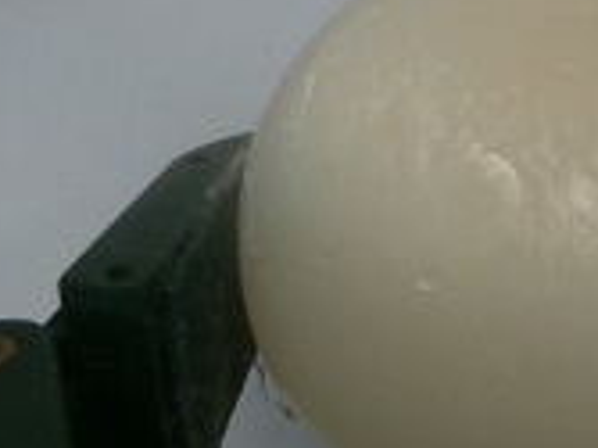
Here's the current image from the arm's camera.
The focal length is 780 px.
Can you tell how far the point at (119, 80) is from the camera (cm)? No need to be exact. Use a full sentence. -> The estimated depth of the point at (119, 80) from the camera is 14 cm.
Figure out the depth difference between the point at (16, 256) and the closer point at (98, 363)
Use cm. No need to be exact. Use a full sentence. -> The depth gap between the point at (98, 363) and the farther point at (16, 256) is 6 cm.
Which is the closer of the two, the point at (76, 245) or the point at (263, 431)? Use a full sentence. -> In this photo, of the point at (76, 245) and the point at (263, 431), the one closer to the camera is the point at (263, 431).
